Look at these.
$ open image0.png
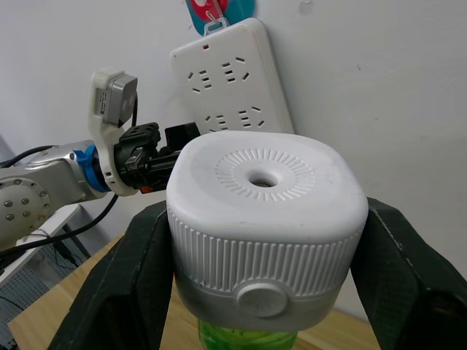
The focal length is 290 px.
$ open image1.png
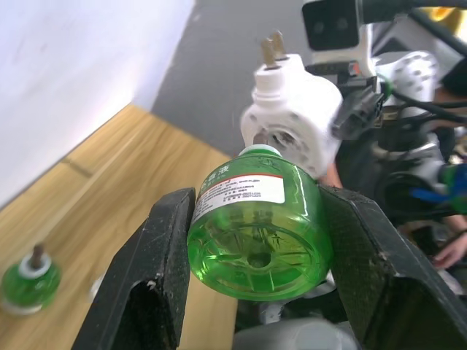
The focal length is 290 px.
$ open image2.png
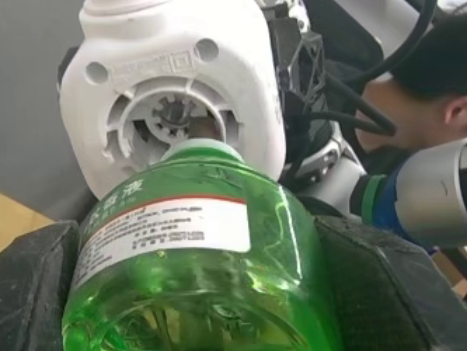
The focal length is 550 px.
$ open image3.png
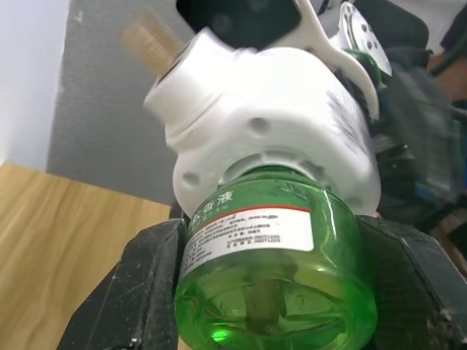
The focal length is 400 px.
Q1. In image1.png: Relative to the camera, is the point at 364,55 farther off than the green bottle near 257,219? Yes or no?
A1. yes

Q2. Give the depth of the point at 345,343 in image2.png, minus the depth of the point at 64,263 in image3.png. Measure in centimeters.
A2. -33.8 cm

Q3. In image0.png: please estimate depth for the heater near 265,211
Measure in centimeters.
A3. roughly 6.9 cm

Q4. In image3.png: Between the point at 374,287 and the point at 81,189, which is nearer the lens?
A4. the point at 374,287

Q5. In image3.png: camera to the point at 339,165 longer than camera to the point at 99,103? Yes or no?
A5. no

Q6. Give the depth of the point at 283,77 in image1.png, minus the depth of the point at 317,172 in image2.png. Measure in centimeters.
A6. -24.9 cm

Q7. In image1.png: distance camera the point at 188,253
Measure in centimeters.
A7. roughly 8.7 cm

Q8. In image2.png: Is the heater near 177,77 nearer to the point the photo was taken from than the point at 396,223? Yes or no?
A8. yes

